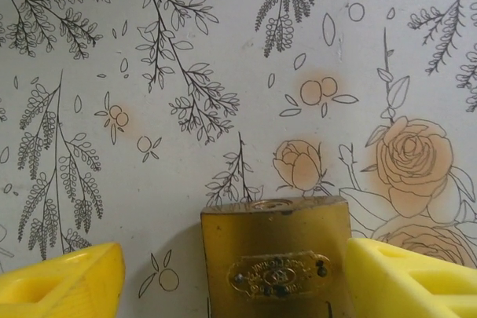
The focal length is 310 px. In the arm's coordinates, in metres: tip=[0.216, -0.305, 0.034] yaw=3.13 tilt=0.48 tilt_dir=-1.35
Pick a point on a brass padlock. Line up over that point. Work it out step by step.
Brass padlock: at (273, 268)
Where the gripper would land: (234, 254)
Error right in the picture ≈ 0.012 m
Error up in the picture ≈ -0.004 m
Picture right, in the arm's axes = (cos(yaw), sin(yaw)) = (cos(3.13), sin(3.13)) = (-1.000, 0.012)
Picture up, in the arm's axes = (-sin(yaw), cos(yaw)) = (-0.012, -1.000)
Move = error right · picture right + error up · picture up = 0.012 · (-1.000, 0.012) + (-0.004) · (-0.012, -1.000) = (-0.012, 0.004) m
Target = tip + move = (0.216, -0.305) + (-0.012, 0.004) = (0.204, -0.301) m
Length of the move = √((-0.012)² + 0.004²) = 0.013 m
Already lined up (within 0.02 m)? 0.013 < 0.02, so yes
